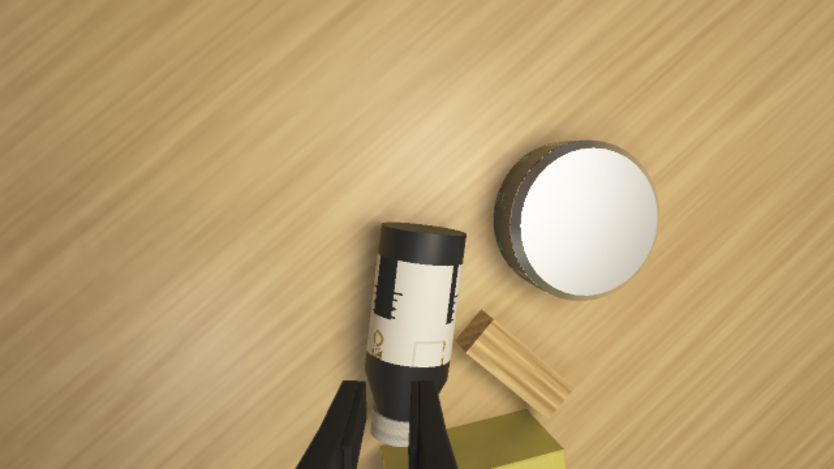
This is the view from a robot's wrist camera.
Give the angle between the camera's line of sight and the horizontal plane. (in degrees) about 76 deg
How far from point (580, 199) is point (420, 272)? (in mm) about 92 mm
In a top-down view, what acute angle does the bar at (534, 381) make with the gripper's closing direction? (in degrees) about 42 deg
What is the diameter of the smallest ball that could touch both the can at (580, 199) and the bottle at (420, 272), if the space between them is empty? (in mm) about 22 mm
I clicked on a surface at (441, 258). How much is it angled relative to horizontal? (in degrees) about 14 deg
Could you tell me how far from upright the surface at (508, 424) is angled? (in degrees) about 0 deg
